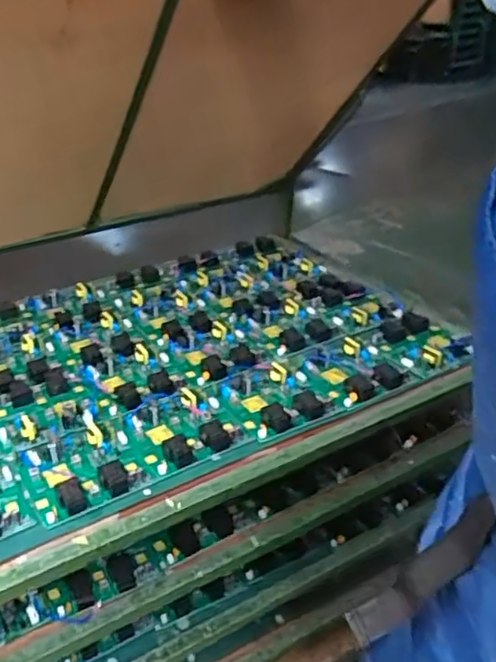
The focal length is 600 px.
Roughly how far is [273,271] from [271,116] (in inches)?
11.14

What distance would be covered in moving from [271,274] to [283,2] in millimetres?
471

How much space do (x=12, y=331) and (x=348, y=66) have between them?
0.631 meters

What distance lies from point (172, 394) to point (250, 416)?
102mm

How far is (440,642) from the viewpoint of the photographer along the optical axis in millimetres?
441

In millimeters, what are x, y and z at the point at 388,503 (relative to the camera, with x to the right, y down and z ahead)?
(200, 258, 958)

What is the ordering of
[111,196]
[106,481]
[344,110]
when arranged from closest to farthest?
[106,481] → [111,196] → [344,110]

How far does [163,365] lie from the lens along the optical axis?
2.742ft

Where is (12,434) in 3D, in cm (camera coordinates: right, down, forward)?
(-28.3, 12.3, 67.9)

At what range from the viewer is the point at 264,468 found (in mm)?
670

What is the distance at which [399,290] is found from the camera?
2513 millimetres

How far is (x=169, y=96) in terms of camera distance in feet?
2.545

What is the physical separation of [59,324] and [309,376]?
0.390 meters

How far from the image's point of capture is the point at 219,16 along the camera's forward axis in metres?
0.685

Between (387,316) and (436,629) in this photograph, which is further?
(387,316)

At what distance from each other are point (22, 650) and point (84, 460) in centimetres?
19.8

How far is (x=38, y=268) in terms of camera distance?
84.20 inches

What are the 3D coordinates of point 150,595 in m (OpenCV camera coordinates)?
(-0.112, 0.290, 0.655)

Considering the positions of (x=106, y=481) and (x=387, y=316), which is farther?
(x=387, y=316)

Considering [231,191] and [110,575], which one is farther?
[231,191]

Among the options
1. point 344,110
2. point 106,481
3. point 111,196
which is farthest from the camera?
point 344,110

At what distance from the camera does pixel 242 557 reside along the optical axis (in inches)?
28.26

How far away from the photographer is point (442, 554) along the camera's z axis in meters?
0.416
